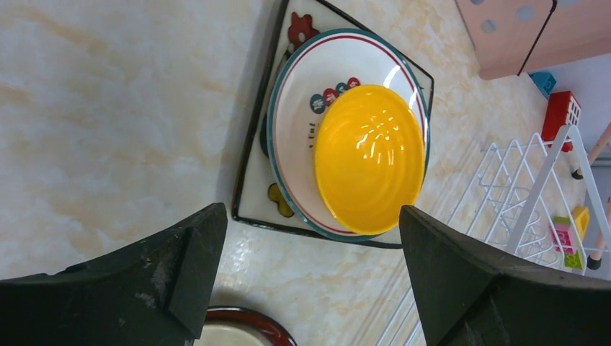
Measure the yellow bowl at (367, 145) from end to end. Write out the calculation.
Physical size: about 12.5 cm
Endpoints: (369, 85), (369, 234)
Size in pixels = 234 - 85 = 149 px
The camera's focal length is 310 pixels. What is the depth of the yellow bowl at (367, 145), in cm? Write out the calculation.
Distance from the camera = focal length * physical size / size in pixels = 310 * 12.5 / 149 = 26.0 cm
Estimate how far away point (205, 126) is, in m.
0.252
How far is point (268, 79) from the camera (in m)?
0.257
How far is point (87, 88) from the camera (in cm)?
20.8
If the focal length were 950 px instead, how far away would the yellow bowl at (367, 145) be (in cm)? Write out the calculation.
Distance from the camera = focal length * physical size / size in pixels = 950 * 12.5 / 149 = 79.7 cm
